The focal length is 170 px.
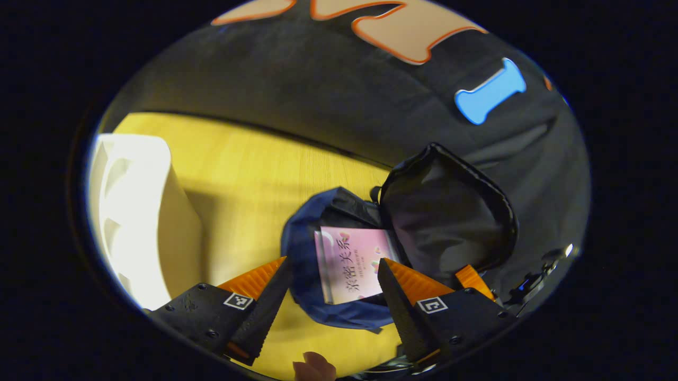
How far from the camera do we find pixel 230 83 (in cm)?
20.7

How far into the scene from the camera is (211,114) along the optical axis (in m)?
0.284

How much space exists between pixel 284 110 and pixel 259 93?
74 millimetres

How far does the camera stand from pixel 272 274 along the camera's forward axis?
10.4 cm

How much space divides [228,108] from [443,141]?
56.1cm

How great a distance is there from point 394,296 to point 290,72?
1.169ft

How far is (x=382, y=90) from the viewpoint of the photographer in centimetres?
25.6

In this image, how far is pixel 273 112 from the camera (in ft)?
1.026

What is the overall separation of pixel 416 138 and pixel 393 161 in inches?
5.26

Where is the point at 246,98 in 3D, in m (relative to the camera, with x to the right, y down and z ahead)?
(-0.189, -0.222, 0.258)

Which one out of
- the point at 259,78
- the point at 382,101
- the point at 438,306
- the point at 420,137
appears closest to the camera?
the point at 438,306

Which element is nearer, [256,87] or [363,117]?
[256,87]

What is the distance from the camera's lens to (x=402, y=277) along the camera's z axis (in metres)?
0.103

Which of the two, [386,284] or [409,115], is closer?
[386,284]

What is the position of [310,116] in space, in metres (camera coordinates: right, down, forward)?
(-0.061, -0.191, 0.330)

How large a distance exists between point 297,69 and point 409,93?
0.212 m

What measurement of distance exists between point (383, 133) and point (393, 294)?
39.5cm

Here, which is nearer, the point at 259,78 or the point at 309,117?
the point at 259,78

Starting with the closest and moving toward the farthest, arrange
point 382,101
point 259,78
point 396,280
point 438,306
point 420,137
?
point 438,306 → point 396,280 → point 259,78 → point 382,101 → point 420,137

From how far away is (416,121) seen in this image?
336 mm

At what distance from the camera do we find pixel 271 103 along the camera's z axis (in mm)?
283

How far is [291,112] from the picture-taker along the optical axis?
12.53 inches

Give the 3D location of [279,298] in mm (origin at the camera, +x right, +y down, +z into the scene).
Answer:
(-44, 89, 98)
